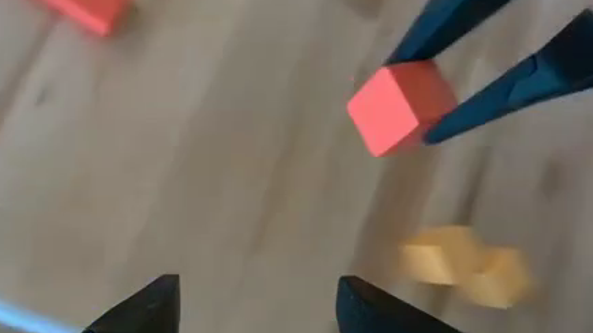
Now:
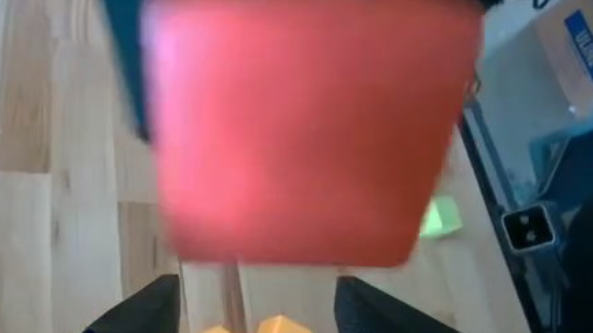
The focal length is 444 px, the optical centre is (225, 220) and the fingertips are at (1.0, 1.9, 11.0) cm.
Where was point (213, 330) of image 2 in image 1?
[456, 228]
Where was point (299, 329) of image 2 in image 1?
[519, 270]
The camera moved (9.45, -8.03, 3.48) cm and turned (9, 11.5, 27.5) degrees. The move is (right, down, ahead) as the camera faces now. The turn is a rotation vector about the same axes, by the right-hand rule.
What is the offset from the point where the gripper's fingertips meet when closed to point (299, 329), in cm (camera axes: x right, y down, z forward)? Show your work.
Same point in image 1: (519, 270)
Lens distortion: small
Without the rotation = (519, 270) rotated by (-9, -11.5, -27.5) degrees = (415, 221)
Shift in x = 415 - 299 = 116 px
Pixels from centre = 415 - 225 = 190 px
Depth = (focal length * move right - pixels from centre * move ahead) / shift = (444 * 9.45 - 190 * 3.48) / 116 = (4195.8 - 661.2) / 116 = 3534.6 / 116 = 30.5 cm
Right of the camera = (x - centre x) * depth / focal length = (299 - 225) * 30.5 / 444 = 5.1 cm
Down from the camera = (y - centre y) * depth / focal length = (329 - 220) * 30.5 / 444 = 7.5 cm
Offset = (right, down, depth) - fingertips = (5.1, 7.5, 30.5) - (1.0, 1.9, 11.0) = (4.1, 5.6, 19.5) cm
Between the fingers? no
